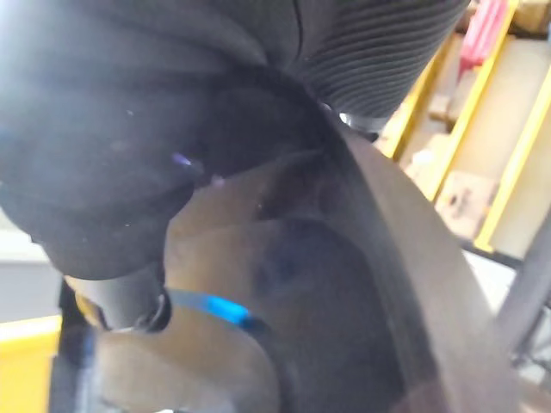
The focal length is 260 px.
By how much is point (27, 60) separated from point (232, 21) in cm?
7.8

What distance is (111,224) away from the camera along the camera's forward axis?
7.4 cm

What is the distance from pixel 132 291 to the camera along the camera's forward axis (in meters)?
0.093

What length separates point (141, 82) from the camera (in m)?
0.065

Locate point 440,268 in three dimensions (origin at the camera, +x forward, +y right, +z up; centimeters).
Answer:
(5.2, 3.4, -1.0)

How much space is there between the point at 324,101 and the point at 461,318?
0.089 metres

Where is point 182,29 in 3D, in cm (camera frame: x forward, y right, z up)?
(7.5, -2.5, 5.5)

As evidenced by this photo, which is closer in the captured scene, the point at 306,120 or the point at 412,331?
the point at 412,331

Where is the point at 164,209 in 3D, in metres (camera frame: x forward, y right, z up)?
(0.079, -0.032, 0.003)

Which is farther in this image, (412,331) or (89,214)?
(89,214)

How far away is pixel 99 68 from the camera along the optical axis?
0.260 feet

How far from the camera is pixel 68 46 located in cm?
7.6

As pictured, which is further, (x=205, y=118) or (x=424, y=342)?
(x=205, y=118)

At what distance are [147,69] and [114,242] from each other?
0.051 m

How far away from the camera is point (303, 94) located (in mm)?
72

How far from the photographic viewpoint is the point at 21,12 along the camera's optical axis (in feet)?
0.274

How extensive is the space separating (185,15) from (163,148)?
4.8 cm

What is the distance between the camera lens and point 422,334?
0.044 m

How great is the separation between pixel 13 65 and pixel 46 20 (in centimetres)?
2.2

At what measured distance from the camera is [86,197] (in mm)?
70

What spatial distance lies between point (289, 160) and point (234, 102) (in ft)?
0.087
